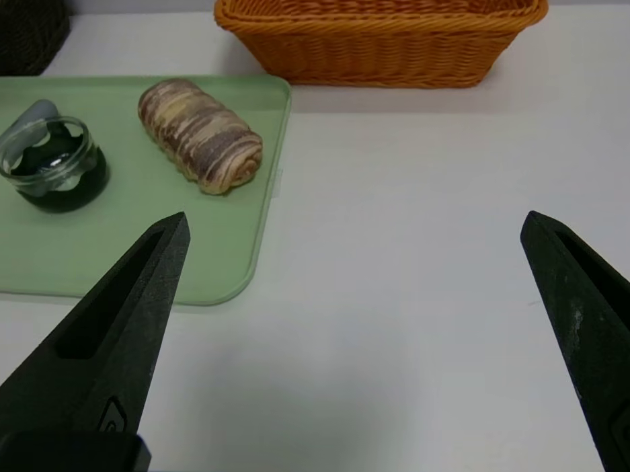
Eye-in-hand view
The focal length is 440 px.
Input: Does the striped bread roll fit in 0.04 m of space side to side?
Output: no
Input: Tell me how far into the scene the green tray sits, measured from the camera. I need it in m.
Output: 0.360 m
